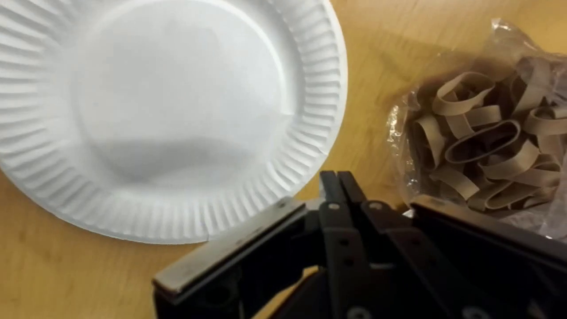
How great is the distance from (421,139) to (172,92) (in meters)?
0.21

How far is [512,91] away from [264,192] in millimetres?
201

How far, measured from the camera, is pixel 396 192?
311 mm

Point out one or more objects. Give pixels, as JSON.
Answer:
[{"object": "rubber bands", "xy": [483, 116]}]

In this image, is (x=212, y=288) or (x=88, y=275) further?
(x=88, y=275)

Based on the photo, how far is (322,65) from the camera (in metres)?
0.22

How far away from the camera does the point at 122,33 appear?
0.656 feet

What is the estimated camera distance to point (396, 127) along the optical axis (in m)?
0.28

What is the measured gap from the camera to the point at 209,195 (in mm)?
255

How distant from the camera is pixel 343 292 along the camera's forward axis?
8.4 centimetres

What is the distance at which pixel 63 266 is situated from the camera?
267mm

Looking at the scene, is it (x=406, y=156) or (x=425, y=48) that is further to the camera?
(x=406, y=156)

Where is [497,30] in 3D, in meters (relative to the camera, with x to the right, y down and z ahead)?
(0.172, -0.105, 0.261)

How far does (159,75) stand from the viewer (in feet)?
0.70

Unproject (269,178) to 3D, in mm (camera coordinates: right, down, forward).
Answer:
(-11, 14, 254)

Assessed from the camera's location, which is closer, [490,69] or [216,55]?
[216,55]

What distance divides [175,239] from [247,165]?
80 millimetres

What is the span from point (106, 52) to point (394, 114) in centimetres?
21.7
